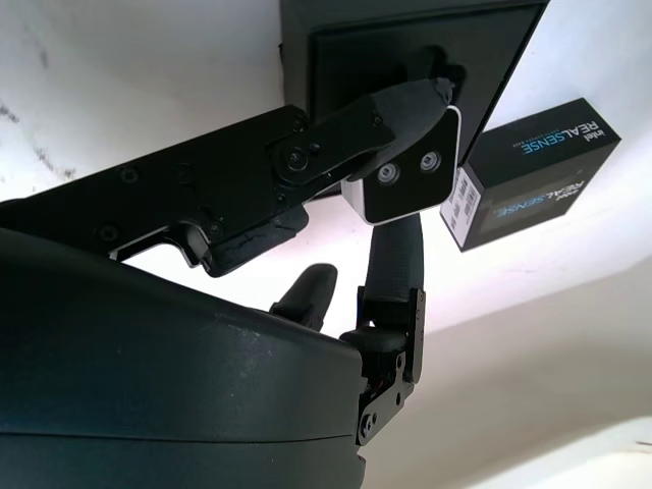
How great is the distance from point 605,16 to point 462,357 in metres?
0.889

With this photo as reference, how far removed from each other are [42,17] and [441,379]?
3.242ft

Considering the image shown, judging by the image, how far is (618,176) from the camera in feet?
1.266

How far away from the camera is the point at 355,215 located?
0.953 ft

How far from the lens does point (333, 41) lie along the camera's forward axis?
0.402 ft

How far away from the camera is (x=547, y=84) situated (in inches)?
9.21

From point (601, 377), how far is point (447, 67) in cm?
106.7

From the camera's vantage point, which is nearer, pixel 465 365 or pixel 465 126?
pixel 465 126

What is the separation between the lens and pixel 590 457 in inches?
28.22

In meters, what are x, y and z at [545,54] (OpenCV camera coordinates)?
(0.113, -0.103, 0.213)

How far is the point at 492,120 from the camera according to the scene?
0.248 metres

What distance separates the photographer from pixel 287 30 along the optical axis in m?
0.144

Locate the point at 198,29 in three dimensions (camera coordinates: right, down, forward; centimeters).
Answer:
(-5.0, -7.9, 14.5)

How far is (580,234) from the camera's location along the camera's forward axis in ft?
1.670

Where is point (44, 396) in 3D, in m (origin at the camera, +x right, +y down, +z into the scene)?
(-0.034, 0.018, 0.046)

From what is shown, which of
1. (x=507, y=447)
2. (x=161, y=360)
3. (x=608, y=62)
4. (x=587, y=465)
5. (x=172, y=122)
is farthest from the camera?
(x=507, y=447)

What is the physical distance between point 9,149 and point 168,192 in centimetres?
13.5

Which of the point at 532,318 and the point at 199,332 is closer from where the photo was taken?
the point at 199,332

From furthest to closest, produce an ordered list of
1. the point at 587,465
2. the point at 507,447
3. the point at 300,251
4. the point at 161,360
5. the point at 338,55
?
the point at 507,447
the point at 587,465
the point at 300,251
the point at 338,55
the point at 161,360

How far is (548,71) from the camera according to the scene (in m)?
0.225

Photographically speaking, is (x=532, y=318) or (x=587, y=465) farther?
(x=532, y=318)

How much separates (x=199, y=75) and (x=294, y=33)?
0.049 meters

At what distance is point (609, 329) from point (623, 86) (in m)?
0.941
